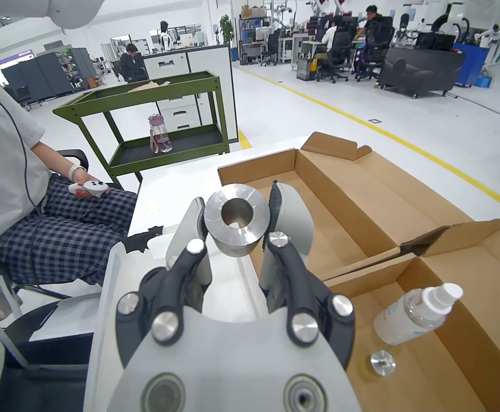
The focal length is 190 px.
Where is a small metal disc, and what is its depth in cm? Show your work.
Location: (383, 363)
Endpoints: (377, 351), (388, 375)
Size in the image = sqrt((388 - 377)^2 + (375 - 351)^2) = 26 px
Actual size ≈ 2.4 cm
Depth = focal length * actual size / size in the image = 190 * 2.4 / 26 = 17.5 cm
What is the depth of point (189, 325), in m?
0.058
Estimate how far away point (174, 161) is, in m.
0.993
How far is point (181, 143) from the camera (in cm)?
115.4
